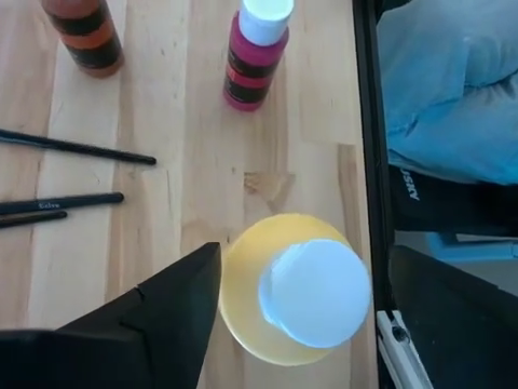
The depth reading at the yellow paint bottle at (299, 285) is 3.3 inches.
